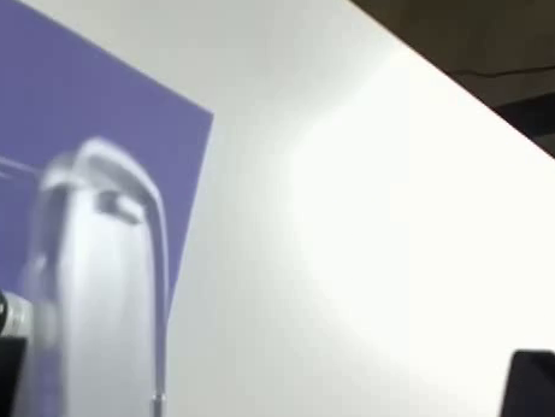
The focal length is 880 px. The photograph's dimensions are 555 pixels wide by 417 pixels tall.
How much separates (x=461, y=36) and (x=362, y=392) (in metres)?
1.539

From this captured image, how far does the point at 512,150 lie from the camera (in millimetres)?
558

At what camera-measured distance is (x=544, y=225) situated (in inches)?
22.60

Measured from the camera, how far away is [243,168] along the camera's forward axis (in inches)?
15.84

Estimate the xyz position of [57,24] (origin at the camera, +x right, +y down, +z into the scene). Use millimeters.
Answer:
(-86, -72, 341)

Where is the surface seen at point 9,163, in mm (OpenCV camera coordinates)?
(-99, -17, 318)

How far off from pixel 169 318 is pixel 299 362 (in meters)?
0.079

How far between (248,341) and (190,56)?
0.418 feet

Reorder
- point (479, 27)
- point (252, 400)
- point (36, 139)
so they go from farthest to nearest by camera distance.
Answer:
point (479, 27) → point (252, 400) → point (36, 139)

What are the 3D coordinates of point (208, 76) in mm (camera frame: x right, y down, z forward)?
(-31, -58, 395)

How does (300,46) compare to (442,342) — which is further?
(442,342)

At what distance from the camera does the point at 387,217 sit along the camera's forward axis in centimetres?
47.0

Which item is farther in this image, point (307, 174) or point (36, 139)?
point (307, 174)

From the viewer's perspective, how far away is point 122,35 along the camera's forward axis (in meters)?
0.363

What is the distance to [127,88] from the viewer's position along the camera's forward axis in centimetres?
36.1

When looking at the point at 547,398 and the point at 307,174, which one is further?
the point at 307,174

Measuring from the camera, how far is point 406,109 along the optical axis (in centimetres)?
49.1

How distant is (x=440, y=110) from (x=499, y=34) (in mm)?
1538

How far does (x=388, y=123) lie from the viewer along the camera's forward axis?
480mm

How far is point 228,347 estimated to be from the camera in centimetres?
38.3

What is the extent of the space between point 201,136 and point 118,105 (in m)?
0.044

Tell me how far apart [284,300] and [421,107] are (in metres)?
0.149

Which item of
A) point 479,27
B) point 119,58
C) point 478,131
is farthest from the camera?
point 479,27
